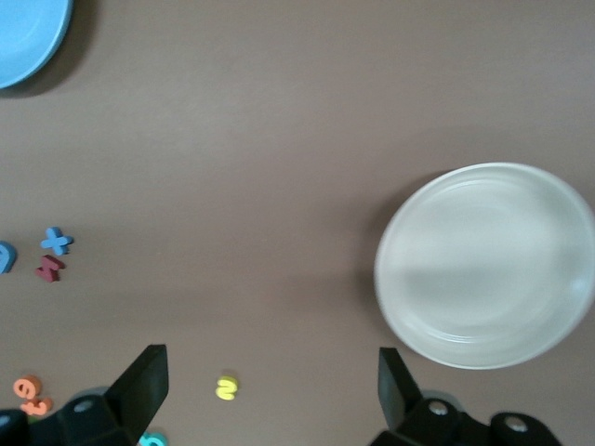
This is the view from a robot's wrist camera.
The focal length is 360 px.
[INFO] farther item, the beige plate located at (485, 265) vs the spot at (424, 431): the beige plate located at (485, 265)
